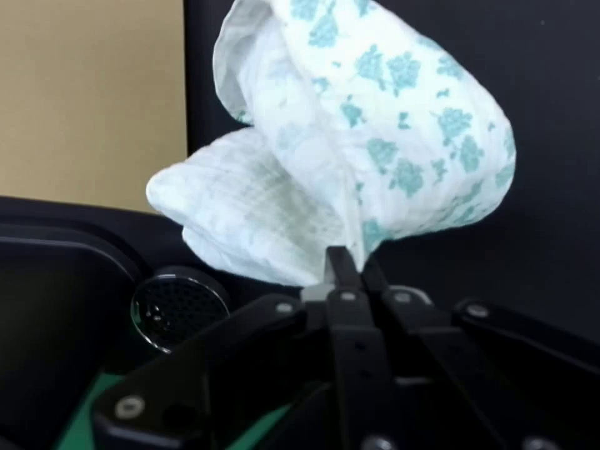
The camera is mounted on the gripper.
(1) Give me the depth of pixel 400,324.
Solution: approximately 11.6 centimeters
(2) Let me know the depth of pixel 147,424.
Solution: approximately 8.0 centimeters
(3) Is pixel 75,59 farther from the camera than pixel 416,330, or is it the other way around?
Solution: pixel 75,59
